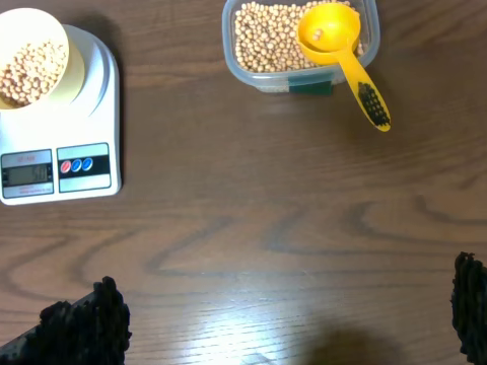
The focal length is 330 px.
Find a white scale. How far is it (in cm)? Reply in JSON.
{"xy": [58, 155], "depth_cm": 39.4}
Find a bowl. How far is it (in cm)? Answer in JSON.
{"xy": [21, 26], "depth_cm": 36.5}
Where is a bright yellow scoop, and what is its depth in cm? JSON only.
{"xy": [331, 23], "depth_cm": 34.4}
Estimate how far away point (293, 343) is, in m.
0.354
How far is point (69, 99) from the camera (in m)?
0.370
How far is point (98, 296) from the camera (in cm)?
8.7
